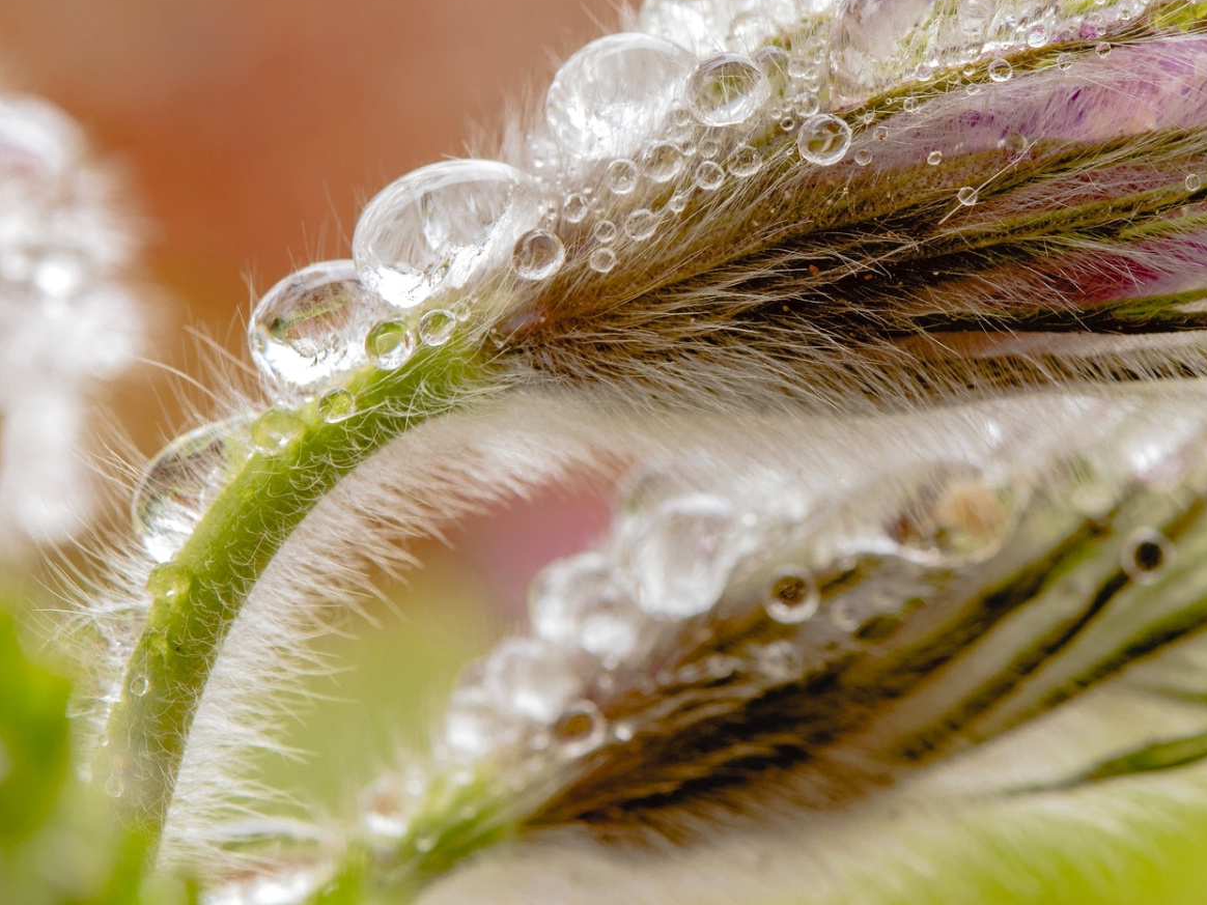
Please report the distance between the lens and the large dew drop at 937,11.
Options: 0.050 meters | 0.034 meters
0.050 meters
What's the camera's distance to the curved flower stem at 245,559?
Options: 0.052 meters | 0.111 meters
0.052 meters
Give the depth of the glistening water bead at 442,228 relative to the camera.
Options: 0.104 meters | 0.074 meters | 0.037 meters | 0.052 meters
0.052 meters
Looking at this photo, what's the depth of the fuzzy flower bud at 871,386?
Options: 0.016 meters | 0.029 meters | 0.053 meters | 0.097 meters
0.053 meters
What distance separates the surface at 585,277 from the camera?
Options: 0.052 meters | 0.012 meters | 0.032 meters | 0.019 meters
0.052 meters
